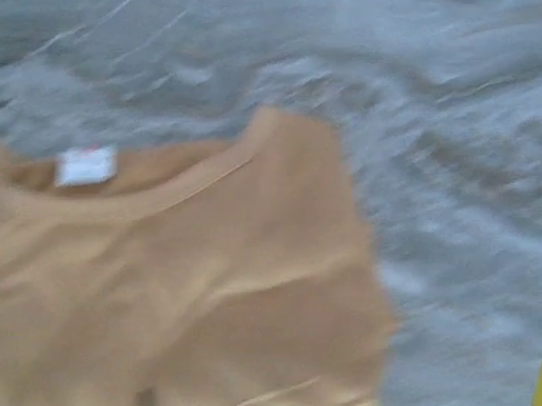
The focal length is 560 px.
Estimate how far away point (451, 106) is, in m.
0.346
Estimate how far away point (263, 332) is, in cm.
24.0
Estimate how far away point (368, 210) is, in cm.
30.8
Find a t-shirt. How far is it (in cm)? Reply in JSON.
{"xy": [138, 290], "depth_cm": 25.5}
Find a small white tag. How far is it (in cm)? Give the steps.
Location: (86, 165)
Edge pixels: (57, 167), (117, 164)
Size in the image = √((117 − 57)² + (167 − 164)²) = 60 px
Real size ≈ 3.0 cm
Distance from the camera = focal length × real size ÷ size in the image = 560 × 3.0 ÷ 60 = 28.0 cm
